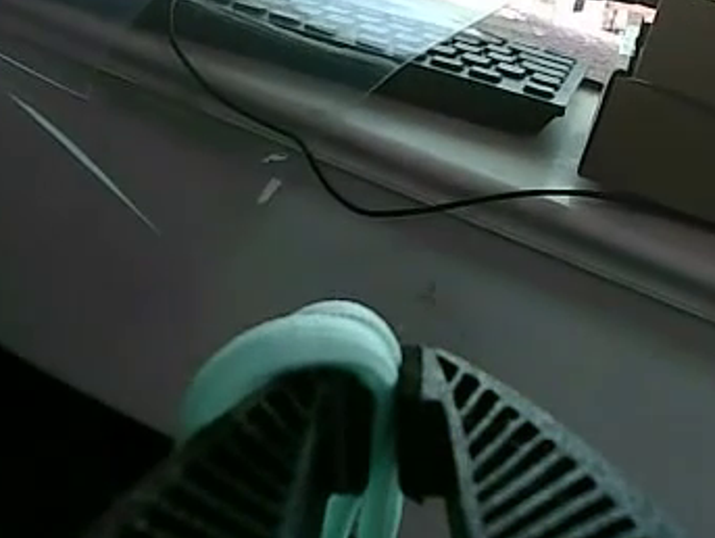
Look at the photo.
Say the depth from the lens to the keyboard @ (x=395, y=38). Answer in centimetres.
It's about 45.8 centimetres away.
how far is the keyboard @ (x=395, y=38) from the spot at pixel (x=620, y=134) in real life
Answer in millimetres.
I'd say 136 millimetres.
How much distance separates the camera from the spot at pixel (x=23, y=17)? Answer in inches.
It's about 19.0 inches away.
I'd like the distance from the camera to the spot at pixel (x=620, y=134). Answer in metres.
Roughly 0.374 metres from the viewpoint.
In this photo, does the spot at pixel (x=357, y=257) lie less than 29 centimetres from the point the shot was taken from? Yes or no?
No.
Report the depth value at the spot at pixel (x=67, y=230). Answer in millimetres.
579 millimetres.
